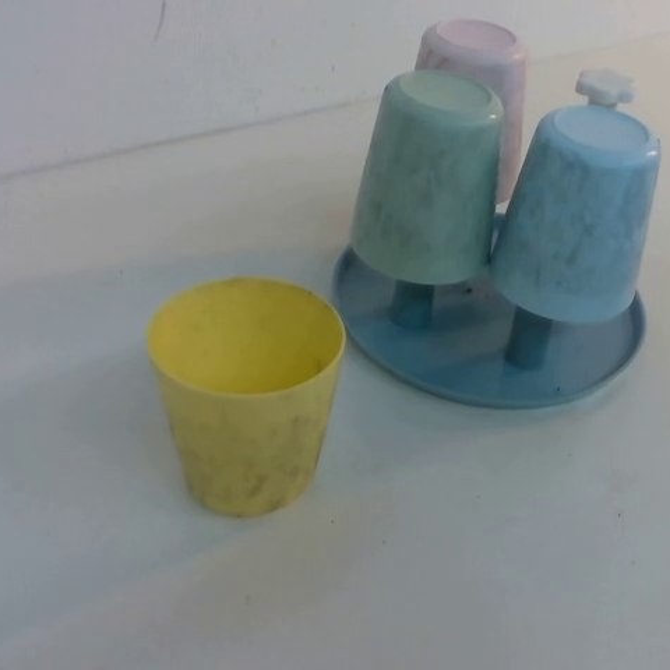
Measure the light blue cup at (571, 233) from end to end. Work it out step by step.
Physical size ≈ 10.4 cm
Edge pixels: (554, 320), (596, 106)
Size in the image = sqrt((596 - 554)^2 + (320 - 106)^2) = 218 px
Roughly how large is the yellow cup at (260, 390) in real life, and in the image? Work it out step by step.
Physical size ≈ 10.1 cm
Edge pixels: (229, 280), (291, 500)
Size in the image = sqrt((291 - 229)^2 + (500 - 280)^2) = 229 px
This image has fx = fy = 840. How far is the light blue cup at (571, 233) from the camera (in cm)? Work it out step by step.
Distance from the camera = focal length * physical size / size in the image = 840 * 10.4 / 218 = 40.1 cm
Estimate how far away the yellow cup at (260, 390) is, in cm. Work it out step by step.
Distance from the camera = focal length * physical size / size in the image = 840 * 10.1 / 229 = 37.0 cm
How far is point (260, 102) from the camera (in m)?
0.66
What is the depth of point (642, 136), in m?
0.39
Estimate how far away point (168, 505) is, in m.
0.37
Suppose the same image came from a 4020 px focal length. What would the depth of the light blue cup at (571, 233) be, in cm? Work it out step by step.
Distance from the camera = focal length * physical size / size in the image = 4020 * 10.4 / 218 = 191.8 cm
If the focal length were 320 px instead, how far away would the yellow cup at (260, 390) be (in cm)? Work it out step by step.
Distance from the camera = focal length * physical size / size in the image = 320 * 10.1 / 229 = 14.1 cm
